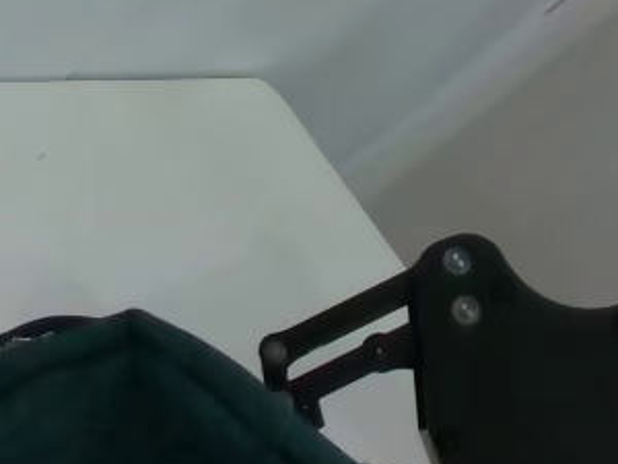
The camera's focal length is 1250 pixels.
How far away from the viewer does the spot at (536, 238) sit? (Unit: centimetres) Maybe 154.1 centimetres.
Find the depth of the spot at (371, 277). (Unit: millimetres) Close to 854 millimetres.
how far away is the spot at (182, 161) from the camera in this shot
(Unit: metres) 0.733 metres, roughly.
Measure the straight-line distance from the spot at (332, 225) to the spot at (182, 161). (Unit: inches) About 6.1 inches, straight-line.
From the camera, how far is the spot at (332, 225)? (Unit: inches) Approximately 33.6 inches.
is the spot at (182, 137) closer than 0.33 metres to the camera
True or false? False
